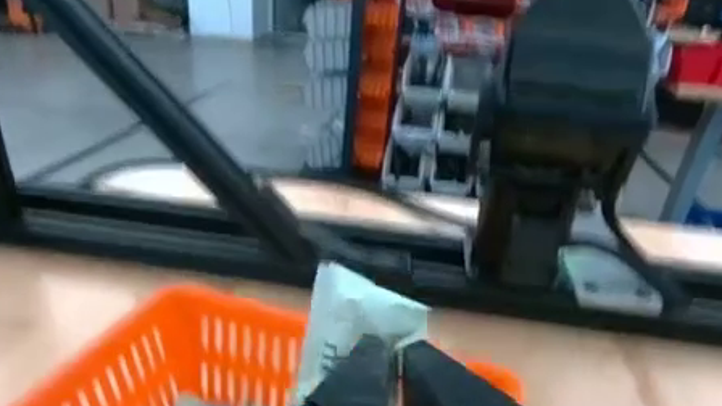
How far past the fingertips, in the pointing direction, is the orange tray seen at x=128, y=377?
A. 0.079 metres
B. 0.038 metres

A. 0.079 metres

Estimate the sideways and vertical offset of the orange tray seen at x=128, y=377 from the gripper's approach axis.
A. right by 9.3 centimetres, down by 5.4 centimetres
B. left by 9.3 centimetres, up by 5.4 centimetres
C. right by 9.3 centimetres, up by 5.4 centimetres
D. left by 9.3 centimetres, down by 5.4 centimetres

D. left by 9.3 centimetres, down by 5.4 centimetres

